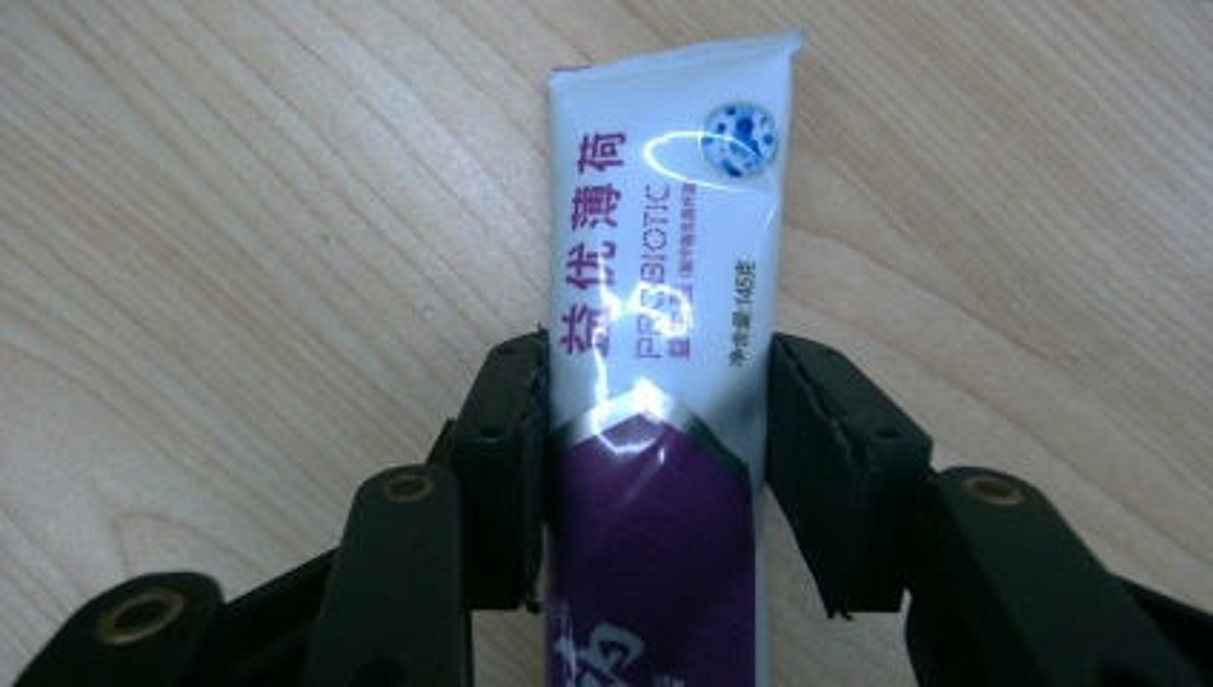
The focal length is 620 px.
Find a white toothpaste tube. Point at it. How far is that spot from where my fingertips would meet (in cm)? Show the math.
Where the fingertips would meet: at (654, 379), depth ≈ 11.2 cm
White toothpaste tube: at (670, 121), depth ≈ 8.4 cm
Forward = object depth − fingertip depth = 8.4 − 11.2 = -2.8 cm
Right of the fingertips ≈ 0.0 cm
Down from the fingertips ≈ -3.6 cm
Straight-line distance = √(forward² + right² + down²) = √((-2.8)² + 0.0² + (-3.6)²) = 4.6 cm
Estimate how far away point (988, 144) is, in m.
0.121
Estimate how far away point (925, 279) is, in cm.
11.7
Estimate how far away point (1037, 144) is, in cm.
12.2
